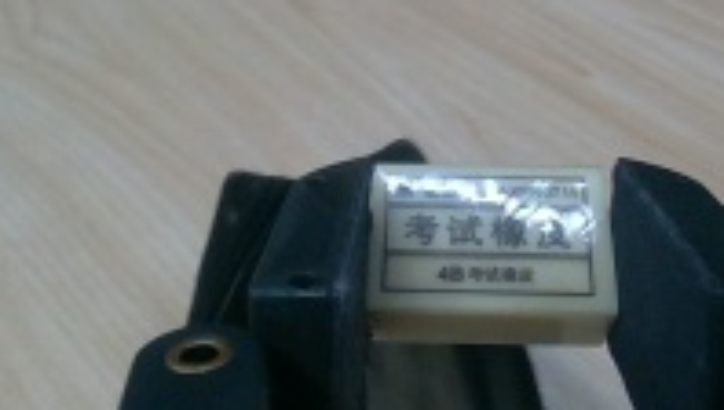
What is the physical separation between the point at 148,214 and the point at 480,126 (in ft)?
0.460

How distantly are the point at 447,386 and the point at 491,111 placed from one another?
0.431 feet

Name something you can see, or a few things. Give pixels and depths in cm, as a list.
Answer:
- small eraser (484, 254): 9.3 cm

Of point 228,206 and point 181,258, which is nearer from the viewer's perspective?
point 228,206

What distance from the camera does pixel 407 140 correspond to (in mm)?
322

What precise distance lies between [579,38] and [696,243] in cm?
31.1

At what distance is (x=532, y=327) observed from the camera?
9.1 centimetres

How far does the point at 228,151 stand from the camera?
0.337 m

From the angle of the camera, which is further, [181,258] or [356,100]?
[356,100]

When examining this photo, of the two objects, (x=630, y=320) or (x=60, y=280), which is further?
(x=60, y=280)

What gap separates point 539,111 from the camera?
13.33 inches

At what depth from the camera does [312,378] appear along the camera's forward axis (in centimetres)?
7.4

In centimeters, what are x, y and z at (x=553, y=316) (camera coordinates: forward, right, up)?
(9.0, 2.2, -1.3)

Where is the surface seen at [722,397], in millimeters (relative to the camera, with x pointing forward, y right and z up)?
(71, 33, -18)

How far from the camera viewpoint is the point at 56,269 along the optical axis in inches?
12.02

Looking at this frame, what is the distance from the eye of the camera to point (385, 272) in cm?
9.3

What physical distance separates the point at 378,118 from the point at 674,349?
272 mm

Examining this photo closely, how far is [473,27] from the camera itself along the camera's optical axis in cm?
37.8
